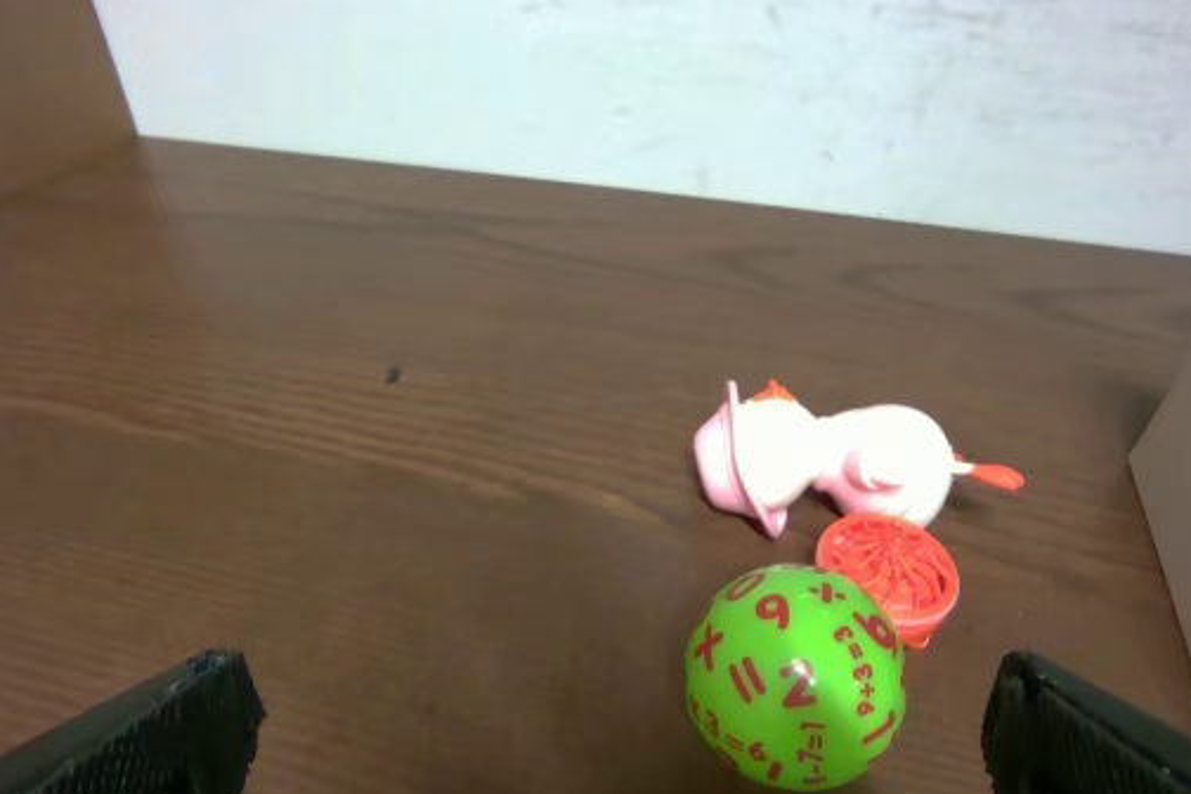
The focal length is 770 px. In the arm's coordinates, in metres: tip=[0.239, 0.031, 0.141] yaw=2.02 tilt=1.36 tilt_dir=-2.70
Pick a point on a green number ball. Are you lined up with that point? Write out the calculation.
Green number ball: at (795, 648)
Going straight down, the gripper lands: below the image
Offset right in the image: about 0.055 m
Offset up in the image: about 0.071 m
Image right, in the arm's axes = (cos(yaw), sin(yaw)) = (cos(2.02), sin(2.02)) = (-0.434, 0.901)
Image up, in the arm's axes = (-sin(yaw), cos(yaw)) = (-0.901, -0.434)
Move = offset right * image right + offset up * image up = 0.055 * (-0.434, 0.901) + 0.071 * (-0.901, -0.434) = (-0.088, 0.019) m
Goal = tip + move = (0.239, 0.031) + (-0.088, 0.019) = (0.151, 0.050) m
Distance to move = sqrt((-0.088)^2 + 0.019^2) = 0.090 m
Lined up (within 0.02 m)? 0.090 >= 0.02, so no
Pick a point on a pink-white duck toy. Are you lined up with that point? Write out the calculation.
Pink-white duck toy: at (873, 454)
Going straight down, the gripper lands: below the image
Offset right in the image: about 0.109 m
Offset up in the image: about 0.175 m
Image right, in the arm's axes = (cos(yaw), sin(yaw)) = (cos(2.02), sin(2.02)) = (-0.434, 0.901)
Image up, in the arm's axes = (-sin(yaw), cos(yaw)) = (-0.901, -0.434)
Move = offset right * image right + offset up * image up = 0.109 * (-0.434, 0.901) + 0.175 * (-0.901, -0.434) = (-0.205, 0.022) m
Goal = tip + move = (0.239, 0.031) + (-0.205, 0.022) = (0.034, 0.053) m
Distance to move = sqrt((-0.205)^2 + 0.022^2) = 0.206 m
Lined up (within 0.02 m)? 0.206 >= 0.02, so no
